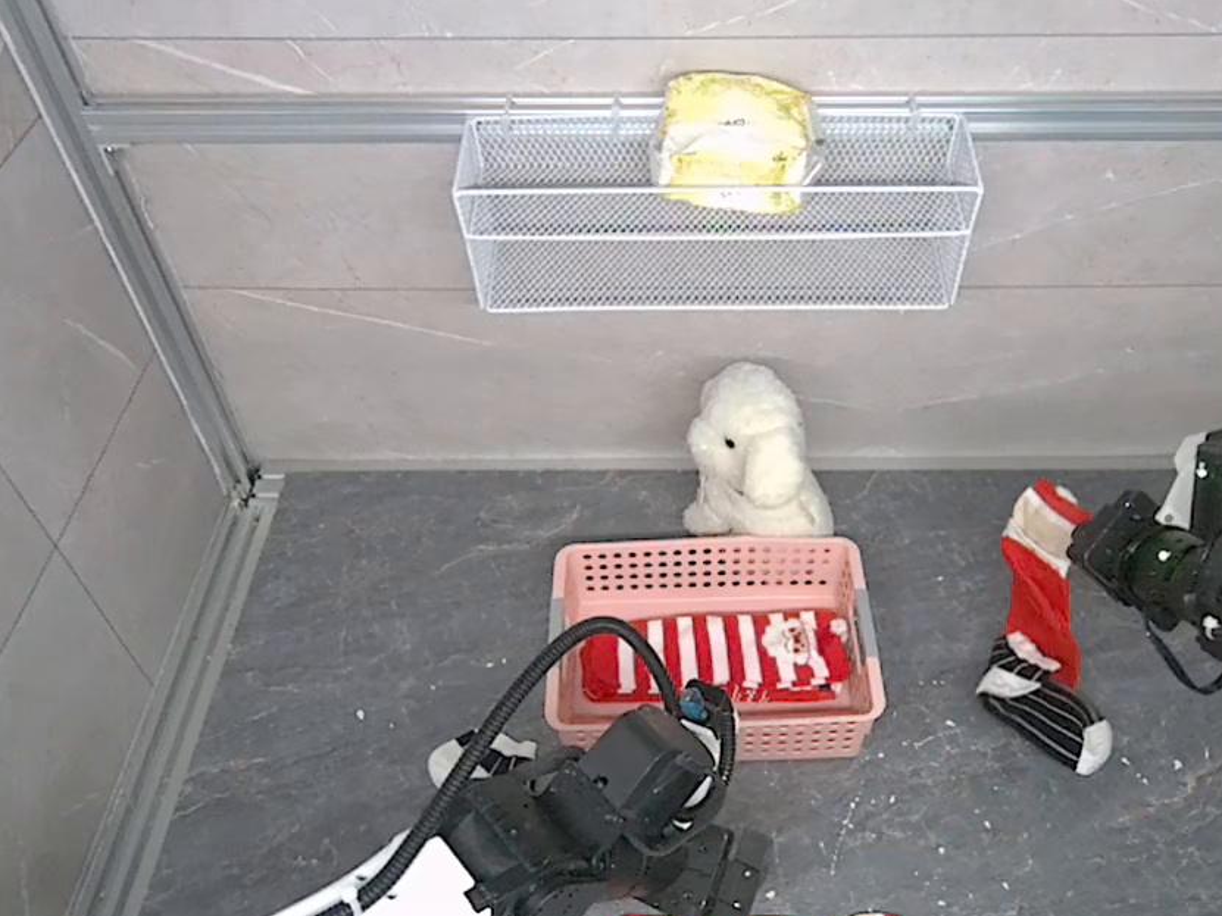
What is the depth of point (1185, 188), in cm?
100.3
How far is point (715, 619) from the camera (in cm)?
103.9
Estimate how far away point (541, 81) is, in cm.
91.9
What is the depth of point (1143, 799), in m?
0.969
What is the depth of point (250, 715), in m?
1.028
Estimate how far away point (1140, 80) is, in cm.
92.9
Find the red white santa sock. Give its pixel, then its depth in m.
(741, 652), 1.022 m
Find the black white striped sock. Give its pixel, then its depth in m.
(449, 757), 0.985 m
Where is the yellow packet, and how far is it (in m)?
(728, 141), 0.876 m
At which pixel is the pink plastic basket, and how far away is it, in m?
(590, 577), 1.077 m
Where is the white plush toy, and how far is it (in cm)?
(746, 437), 98.3 cm
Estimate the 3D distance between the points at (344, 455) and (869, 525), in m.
0.616
